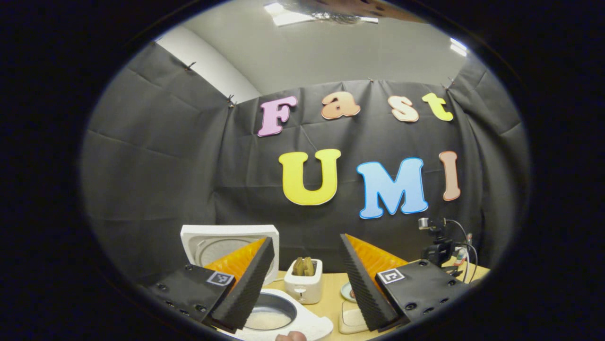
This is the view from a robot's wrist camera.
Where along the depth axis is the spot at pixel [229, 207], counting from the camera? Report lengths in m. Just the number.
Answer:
0.845
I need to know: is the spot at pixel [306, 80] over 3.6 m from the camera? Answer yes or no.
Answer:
No.
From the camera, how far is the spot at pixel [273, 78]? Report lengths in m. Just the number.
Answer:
1.873
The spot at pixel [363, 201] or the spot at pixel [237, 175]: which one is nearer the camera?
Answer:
spot at pixel [363, 201]
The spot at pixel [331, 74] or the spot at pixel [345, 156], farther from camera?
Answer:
spot at pixel [331, 74]
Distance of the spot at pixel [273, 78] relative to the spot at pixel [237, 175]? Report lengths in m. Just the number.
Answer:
1.938
